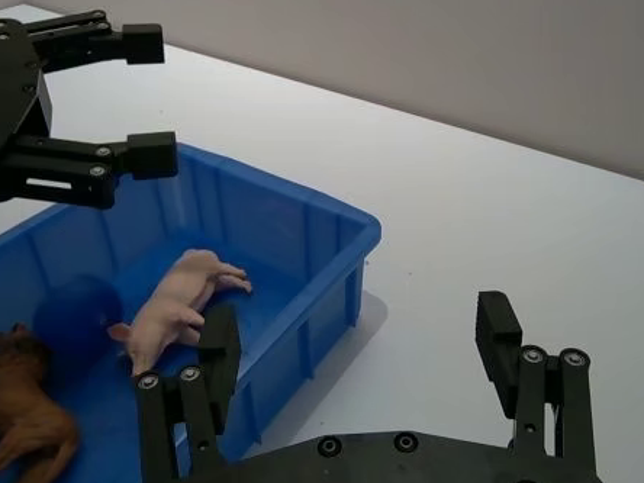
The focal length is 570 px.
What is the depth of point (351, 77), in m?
0.64
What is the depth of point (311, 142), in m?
0.56
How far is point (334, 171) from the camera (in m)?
0.52
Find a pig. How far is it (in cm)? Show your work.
Pixel: (171, 319)
Edges: (129, 357), (225, 264)
Apparent size = sqrt((225 - 129)^2 + (357 - 264)^2) = 134 px
True size ≈ 8.3 cm
Distance from the camera = focal length * true size / apparent size = 570 * 8.3 / 134 = 35.3 cm
